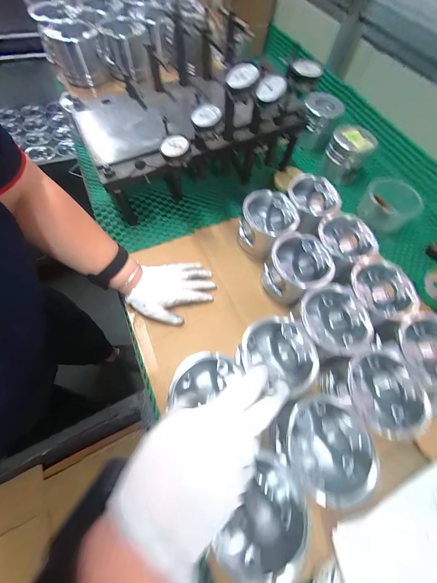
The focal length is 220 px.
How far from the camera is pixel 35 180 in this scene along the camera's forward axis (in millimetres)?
281

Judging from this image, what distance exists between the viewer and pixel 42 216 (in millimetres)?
296

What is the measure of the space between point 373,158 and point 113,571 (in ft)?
3.29

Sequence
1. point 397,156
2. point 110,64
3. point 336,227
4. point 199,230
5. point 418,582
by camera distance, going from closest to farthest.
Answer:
point 418,582, point 336,227, point 199,230, point 110,64, point 397,156

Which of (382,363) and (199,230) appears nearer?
(382,363)

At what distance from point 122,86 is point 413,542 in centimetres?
109.6

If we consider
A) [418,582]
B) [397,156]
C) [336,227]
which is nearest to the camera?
[418,582]

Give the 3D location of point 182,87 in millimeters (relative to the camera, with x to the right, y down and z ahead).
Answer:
(-93, -514, 549)

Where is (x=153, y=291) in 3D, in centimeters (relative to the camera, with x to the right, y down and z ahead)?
(-12.6, 0.1, 41.7)

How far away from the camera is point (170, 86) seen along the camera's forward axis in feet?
1.82

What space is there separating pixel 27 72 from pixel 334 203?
1505mm

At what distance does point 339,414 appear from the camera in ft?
0.98

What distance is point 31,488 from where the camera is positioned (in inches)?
29.56

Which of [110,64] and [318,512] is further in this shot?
[110,64]

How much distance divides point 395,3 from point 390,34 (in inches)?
4.70

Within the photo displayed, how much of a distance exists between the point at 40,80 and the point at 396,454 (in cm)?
181.1

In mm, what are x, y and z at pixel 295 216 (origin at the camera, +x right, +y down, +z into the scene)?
(157, -152, 443)

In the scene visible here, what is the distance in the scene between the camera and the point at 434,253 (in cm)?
53.7

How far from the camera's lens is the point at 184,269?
0.46m

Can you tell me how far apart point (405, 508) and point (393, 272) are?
0.37m

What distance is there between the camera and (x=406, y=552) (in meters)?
0.30

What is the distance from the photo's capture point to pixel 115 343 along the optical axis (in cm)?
114.0

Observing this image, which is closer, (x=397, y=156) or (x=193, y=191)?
(x=193, y=191)
